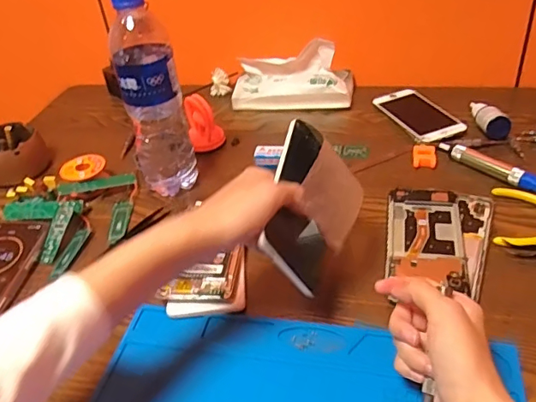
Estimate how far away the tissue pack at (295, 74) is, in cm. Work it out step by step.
Opposite edges: (234, 88), (354, 85)
True size across the line of sight ≈ 17.5 cm
Size in pixels = √((354 - 234)² + (88 - 85)²) = 120 px
Focal length ≈ 510 px
Distance from the camera = focal length × true size / size in pixels = 510 × 17.5 / 120 = 74.4 cm
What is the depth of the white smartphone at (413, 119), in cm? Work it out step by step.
Opposite edges: (372, 101), (466, 129)
True size across the line of sight ≈ 13.2 cm
Size in pixels = √((466 - 372)² + (129 - 101)²) = 98 px
Distance from the camera = focal length × true size / size in pixels = 510 × 13.2 / 98 = 68.7 cm
